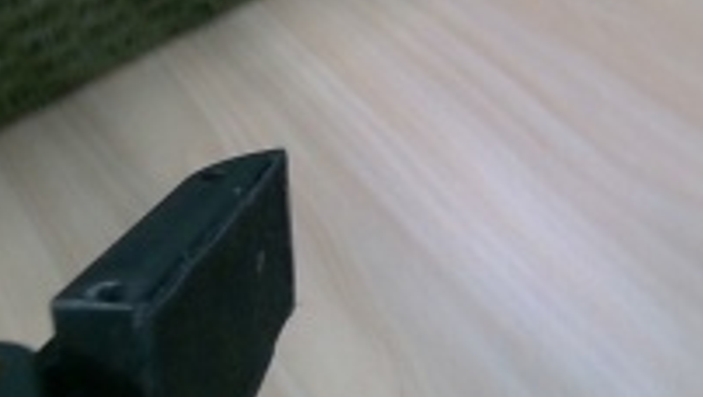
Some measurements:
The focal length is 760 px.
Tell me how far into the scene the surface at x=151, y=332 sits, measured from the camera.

6.7 centimeters

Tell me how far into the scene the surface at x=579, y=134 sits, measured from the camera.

28.3 centimeters

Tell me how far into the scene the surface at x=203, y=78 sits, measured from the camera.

34.7 centimeters

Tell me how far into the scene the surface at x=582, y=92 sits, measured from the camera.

29.6 centimeters

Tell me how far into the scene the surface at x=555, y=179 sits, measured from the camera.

27.3 centimeters

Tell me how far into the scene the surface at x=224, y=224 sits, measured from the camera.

8.0 centimeters

